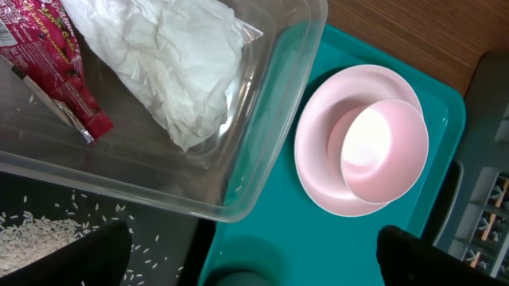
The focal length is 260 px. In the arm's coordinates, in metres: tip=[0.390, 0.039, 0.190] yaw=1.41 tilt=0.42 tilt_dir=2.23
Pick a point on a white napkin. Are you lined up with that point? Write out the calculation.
White napkin: pixel (169, 42)
Where the gripper would land: (202, 148)
Gap right in the image ≈ -0.030 m
Gap up in the image ≈ 0.097 m
Image right, in the arm's axes = (cos(yaw), sin(yaw)) = (cos(1.41), sin(1.41)) = (0.160, 0.987)
Image up, in the arm's axes = (-sin(yaw), cos(yaw)) = (-0.987, 0.160)
Move = gap right × image right + gap up × image up = -0.030 × (0.160, 0.987) + 0.097 × (-0.987, 0.160) = (-0.101, -0.014) m
Target = tip + move = (0.390, 0.039) + (-0.101, -0.014) = (0.289, 0.025) m
Length of the move = √((-0.101)² + (-0.014)²) = 0.102 m
Lined up (within 0.02 m)? 0.102 ≥ 0.02, so no
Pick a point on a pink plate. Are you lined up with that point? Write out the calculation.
Pink plate: pixel (367, 83)
Where the gripper would land: (202, 148)
Gap right in the image ≈ 0.200 m
Gap up in the image ≈ 0.074 m
Image right, in the arm's axes = (cos(yaw), sin(yaw)) = (cos(1.41), sin(1.41)) = (0.160, 0.987)
Image up, in the arm's axes = (-sin(yaw), cos(yaw)) = (-0.987, 0.160)
Move = gap right × image right + gap up × image up = 0.200 × (0.160, 0.987) + 0.074 × (-0.987, 0.160) = (-0.041, 0.209) m
Target = tip + move = (0.390, 0.039) + (-0.041, 0.209) = (0.349, 0.248) m
Length of the move = √((-0.041)² + 0.209²) = 0.213 m
Lined up (within 0.02 m)? 0.213 ≥ 0.02, so no
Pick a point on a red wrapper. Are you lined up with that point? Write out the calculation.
Red wrapper: pixel (40, 47)
Where the gripper would land: (202, 148)
Gap right in the image ≈ -0.123 m
Gap up in the image ≈ 0.088 m
Image right, in the arm's axes = (cos(yaw), sin(yaw)) = (cos(1.41), sin(1.41)) = (0.160, 0.987)
Image up, in the arm's axes = (-sin(yaw), cos(yaw)) = (-0.987, 0.160)
Move = gap right × image right + gap up × image up = -0.123 × (0.160, 0.987) + 0.088 × (-0.987, 0.160) = (-0.107, -0.107) m
Target = tip + move = (0.390, 0.039) + (-0.107, -0.107) = (0.283, -0.068) m
Length of the move = √((-0.107)² + (-0.107)²) = 0.151 m
Lined up (within 0.02 m)? 0.151 ≥ 0.02, so no
